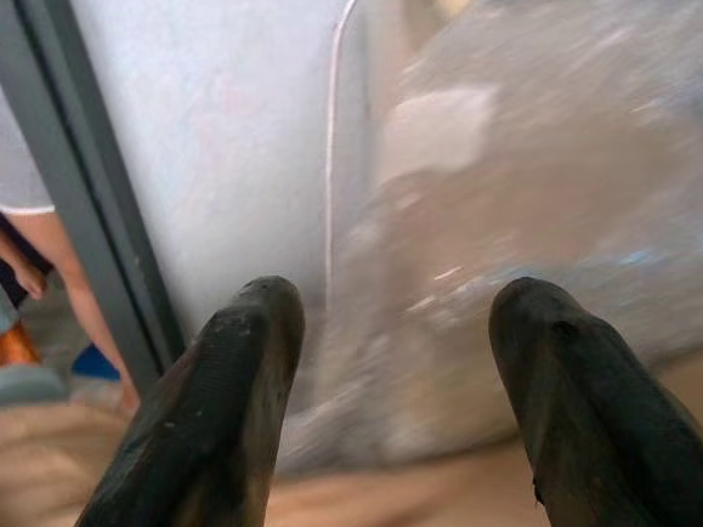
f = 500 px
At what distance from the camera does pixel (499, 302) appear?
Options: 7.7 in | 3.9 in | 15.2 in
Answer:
3.9 in
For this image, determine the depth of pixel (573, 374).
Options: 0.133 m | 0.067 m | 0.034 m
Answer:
0.067 m
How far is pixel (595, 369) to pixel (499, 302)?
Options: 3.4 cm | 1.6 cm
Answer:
3.4 cm
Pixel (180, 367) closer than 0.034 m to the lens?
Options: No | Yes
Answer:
No
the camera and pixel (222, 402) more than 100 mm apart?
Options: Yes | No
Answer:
No
